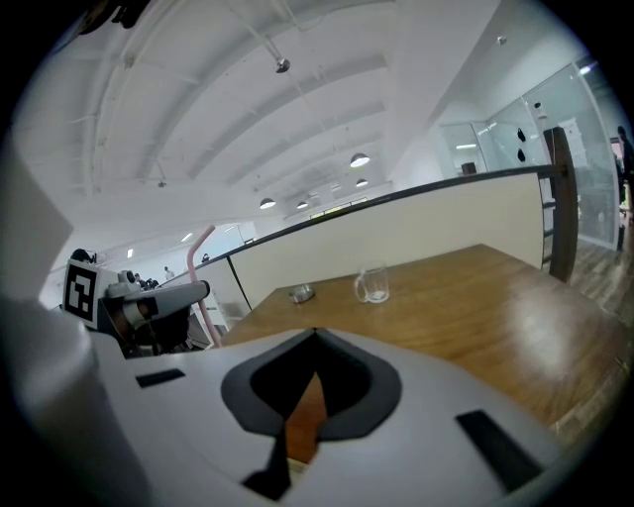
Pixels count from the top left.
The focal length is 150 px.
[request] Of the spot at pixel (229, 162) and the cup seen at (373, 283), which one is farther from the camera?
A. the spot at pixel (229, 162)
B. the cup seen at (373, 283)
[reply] A
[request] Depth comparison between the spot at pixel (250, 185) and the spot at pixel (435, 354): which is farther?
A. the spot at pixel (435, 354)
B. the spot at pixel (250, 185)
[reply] B
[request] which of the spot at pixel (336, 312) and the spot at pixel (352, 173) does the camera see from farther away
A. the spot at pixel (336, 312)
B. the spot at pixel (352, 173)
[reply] B
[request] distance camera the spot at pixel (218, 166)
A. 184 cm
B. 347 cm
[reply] B
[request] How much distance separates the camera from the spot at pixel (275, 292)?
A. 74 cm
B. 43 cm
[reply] A
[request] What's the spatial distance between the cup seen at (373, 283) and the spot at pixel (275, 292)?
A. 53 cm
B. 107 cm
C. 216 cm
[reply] A
